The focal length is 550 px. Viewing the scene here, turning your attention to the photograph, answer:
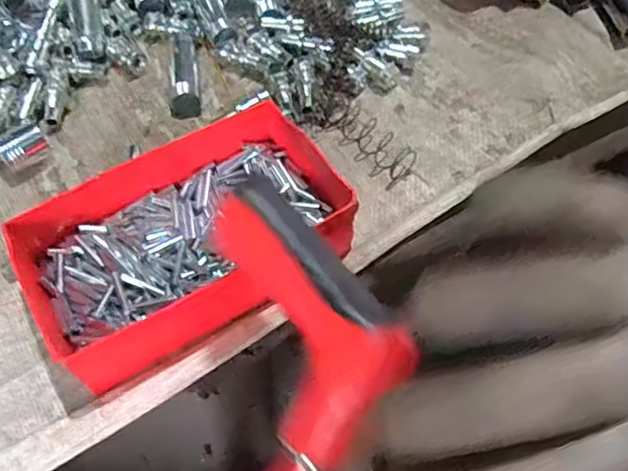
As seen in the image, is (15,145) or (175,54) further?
(175,54)

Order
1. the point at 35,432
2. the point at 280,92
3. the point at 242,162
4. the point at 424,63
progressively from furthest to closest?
the point at 424,63
the point at 280,92
the point at 242,162
the point at 35,432

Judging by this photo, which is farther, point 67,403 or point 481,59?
point 481,59

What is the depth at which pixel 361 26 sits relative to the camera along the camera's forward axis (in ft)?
1.536

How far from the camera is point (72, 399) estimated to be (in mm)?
320

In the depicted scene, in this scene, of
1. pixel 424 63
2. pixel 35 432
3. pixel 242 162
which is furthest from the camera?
pixel 424 63

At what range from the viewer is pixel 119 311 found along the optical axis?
0.322 meters

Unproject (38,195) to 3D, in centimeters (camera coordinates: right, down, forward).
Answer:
(-20.5, -3.0, 39.7)

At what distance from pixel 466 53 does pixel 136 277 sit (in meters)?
0.332

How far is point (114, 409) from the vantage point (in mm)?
314

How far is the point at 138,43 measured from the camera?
473 millimetres

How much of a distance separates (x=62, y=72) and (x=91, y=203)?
0.502ft

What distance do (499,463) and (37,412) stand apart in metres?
0.272

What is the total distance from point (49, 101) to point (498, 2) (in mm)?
406

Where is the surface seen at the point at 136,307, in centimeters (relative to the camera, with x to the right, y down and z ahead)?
(-10.7, 4.3, 32.5)

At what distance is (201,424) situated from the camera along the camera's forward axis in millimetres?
893

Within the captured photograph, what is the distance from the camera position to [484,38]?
48.4 centimetres

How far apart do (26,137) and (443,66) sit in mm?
336

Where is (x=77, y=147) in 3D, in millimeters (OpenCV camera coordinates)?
(-183, -68, 415)

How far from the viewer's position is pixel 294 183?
1.227 feet

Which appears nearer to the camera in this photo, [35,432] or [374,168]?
[35,432]

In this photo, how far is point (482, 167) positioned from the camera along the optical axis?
40.3cm

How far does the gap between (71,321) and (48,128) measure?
17.4 centimetres
